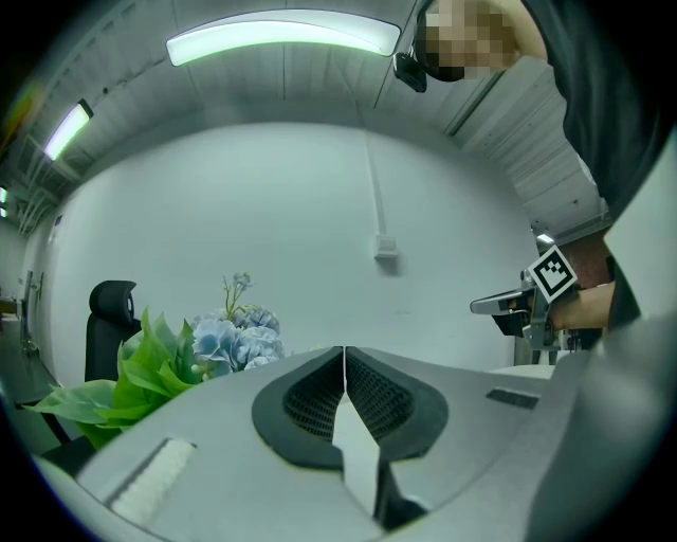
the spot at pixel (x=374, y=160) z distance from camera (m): 0.77
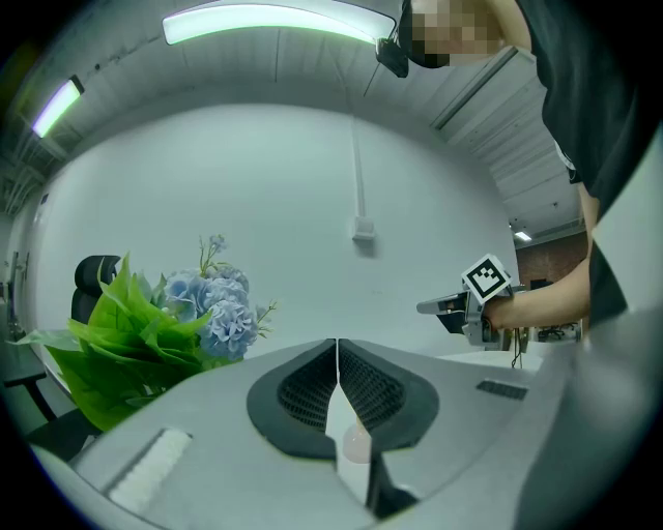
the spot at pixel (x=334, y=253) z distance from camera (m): 0.62
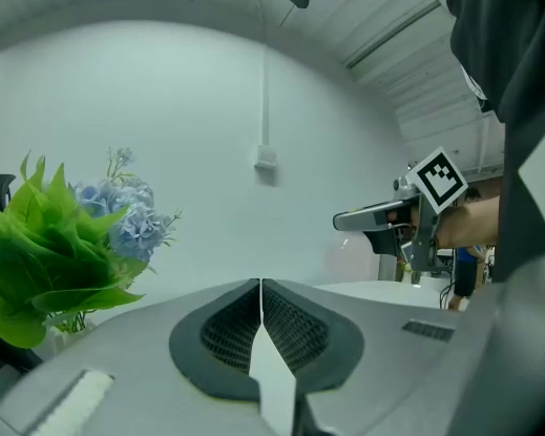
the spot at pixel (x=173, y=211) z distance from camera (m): 0.50
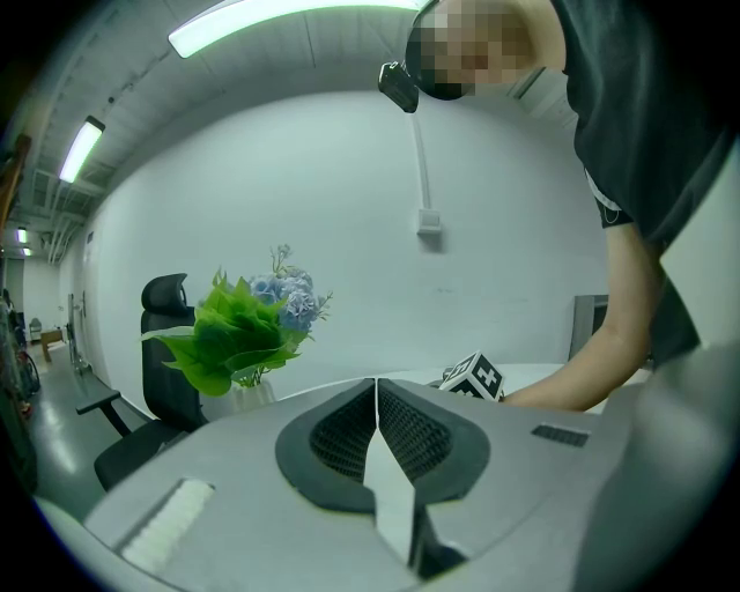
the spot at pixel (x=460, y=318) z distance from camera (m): 0.66
